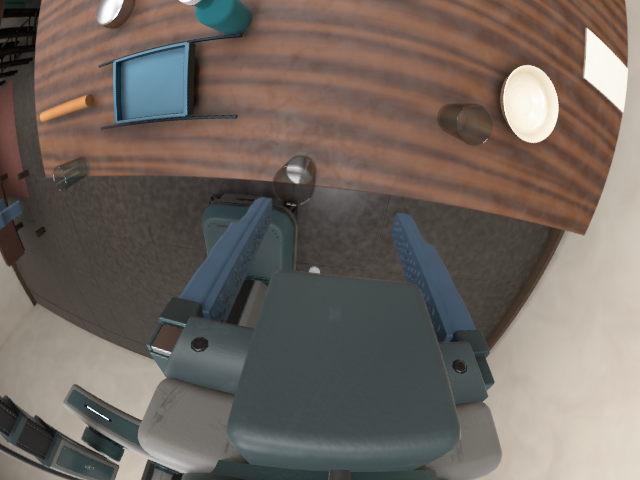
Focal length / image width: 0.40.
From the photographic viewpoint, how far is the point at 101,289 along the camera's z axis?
6.278ft

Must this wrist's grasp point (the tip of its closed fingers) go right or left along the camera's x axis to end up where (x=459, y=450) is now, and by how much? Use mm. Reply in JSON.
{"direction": "right", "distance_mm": 20}

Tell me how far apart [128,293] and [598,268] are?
3.561 meters

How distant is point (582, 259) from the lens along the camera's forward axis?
1.013 metres

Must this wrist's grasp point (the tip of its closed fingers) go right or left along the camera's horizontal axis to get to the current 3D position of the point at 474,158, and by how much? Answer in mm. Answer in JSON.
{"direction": "right", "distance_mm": 292}

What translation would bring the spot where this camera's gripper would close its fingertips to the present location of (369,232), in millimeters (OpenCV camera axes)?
(265, -26, 1241)

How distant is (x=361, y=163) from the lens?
0.451m

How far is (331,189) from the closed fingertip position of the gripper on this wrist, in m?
1.153

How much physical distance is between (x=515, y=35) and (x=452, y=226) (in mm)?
1185

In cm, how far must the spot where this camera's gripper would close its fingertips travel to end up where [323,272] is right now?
142.1

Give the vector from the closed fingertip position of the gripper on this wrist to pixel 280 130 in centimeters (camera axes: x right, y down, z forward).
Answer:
(-7.9, -18.0, 26.0)

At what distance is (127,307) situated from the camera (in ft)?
6.537

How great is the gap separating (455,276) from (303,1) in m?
1.671

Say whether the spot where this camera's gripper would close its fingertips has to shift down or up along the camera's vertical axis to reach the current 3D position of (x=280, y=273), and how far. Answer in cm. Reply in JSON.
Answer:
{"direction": "down", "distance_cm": 2.2}

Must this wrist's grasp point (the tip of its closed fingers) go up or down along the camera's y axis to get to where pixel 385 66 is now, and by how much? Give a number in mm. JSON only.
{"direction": "up", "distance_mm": 277}

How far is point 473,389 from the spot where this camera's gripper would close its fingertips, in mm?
133

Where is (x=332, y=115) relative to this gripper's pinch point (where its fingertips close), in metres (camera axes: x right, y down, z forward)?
(0.013, -0.199, 0.242)

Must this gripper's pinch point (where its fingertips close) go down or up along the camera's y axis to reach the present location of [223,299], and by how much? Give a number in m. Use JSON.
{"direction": "down", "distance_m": 0.038}

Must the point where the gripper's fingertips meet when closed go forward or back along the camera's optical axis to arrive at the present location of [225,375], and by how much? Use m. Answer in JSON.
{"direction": "back", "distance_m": 0.118}

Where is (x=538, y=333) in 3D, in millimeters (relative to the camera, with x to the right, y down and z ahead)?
(1588, 679, 1309)
